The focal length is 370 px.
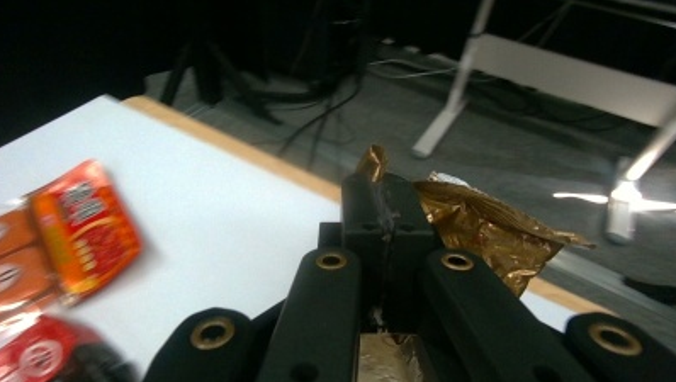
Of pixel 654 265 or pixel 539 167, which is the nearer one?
pixel 654 265

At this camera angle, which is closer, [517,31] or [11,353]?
[11,353]

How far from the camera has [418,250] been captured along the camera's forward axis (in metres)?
0.081

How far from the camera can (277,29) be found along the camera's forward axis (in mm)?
1406

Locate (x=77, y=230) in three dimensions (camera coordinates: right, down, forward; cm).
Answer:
(-29.5, 4.4, 41.4)

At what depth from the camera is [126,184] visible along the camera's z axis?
47.9 cm

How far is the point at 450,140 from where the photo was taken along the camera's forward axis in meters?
1.621

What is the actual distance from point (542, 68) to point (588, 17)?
0.320 meters

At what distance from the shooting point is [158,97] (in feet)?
4.955

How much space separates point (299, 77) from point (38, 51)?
3.346ft

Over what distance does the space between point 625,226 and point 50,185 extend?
1.632 meters

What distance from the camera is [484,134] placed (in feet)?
5.458

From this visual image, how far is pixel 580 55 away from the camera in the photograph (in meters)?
1.582

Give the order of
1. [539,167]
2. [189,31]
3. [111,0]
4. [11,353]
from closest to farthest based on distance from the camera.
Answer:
[11,353] → [111,0] → [189,31] → [539,167]

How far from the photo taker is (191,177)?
495 mm

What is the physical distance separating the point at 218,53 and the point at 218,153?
1.132 m

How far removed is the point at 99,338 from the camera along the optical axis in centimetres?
33.9

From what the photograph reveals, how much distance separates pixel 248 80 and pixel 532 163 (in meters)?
1.284

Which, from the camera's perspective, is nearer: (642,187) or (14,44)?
(14,44)

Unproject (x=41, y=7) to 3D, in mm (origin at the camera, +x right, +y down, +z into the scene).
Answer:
(-849, -526, 1037)

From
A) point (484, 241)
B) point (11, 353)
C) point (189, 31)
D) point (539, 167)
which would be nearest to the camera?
point (484, 241)

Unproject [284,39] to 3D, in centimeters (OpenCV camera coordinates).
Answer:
(-21.1, -59.8, 144.7)

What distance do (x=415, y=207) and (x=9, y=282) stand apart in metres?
0.436
